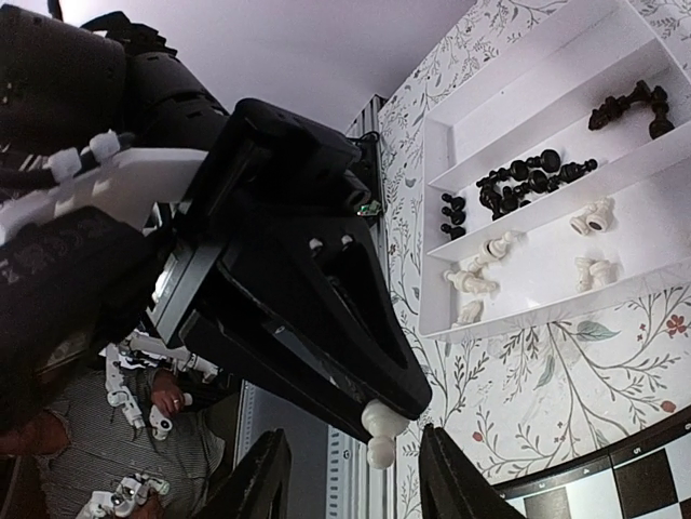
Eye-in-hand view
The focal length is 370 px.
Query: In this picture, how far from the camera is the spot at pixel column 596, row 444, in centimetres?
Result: About 16.8 centimetres.
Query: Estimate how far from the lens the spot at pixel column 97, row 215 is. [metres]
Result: About 0.071 metres.
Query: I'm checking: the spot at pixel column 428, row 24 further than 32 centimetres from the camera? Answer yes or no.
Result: Yes.
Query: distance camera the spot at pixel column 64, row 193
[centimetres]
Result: About 6.3 centimetres.
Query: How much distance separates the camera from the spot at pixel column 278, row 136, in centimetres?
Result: About 10.4 centimetres.
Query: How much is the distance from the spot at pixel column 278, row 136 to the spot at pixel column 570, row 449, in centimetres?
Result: About 24.0 centimetres.
